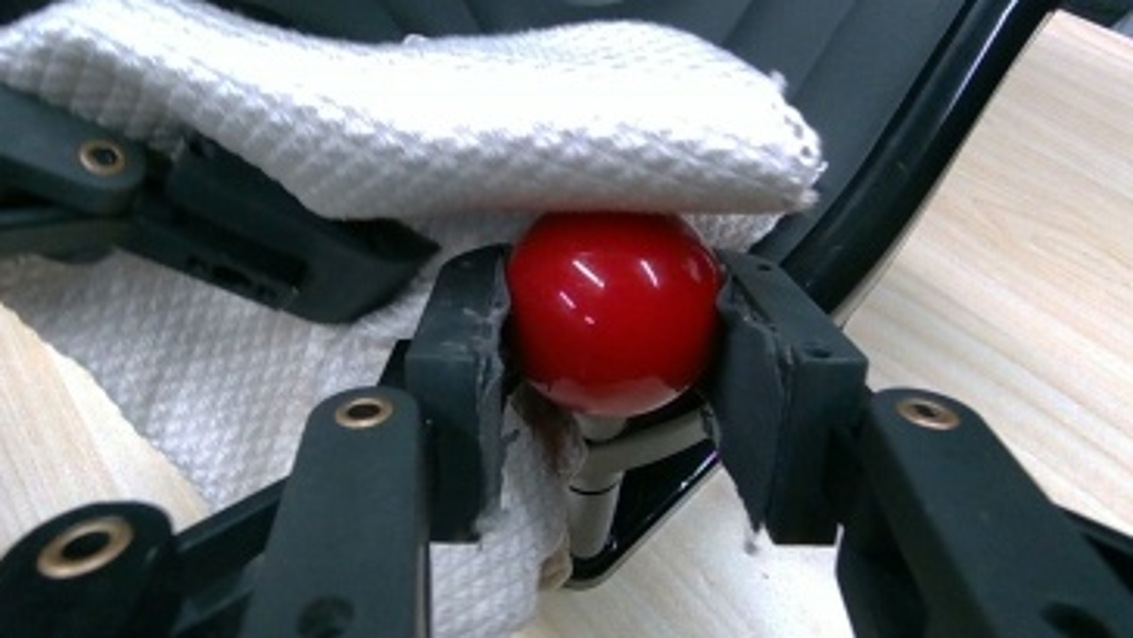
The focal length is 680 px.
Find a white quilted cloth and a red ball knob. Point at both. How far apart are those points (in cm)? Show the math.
White quilted cloth: pixel (452, 135), depth: about 8.7 cm
Red ball knob: pixel (614, 272), depth: about 8.2 cm
Gap across the image: about 2.7 cm
Depth gap = 8.7 - 8.2 = 0.5 cm
Straight-line distance = sqrt(gap across the image^2 + depth gap^2) = sqrt(2.7^2 + 0.5^2) = 2.7 cm
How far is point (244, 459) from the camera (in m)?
0.117
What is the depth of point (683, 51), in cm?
10.0
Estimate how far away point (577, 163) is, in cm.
9.0
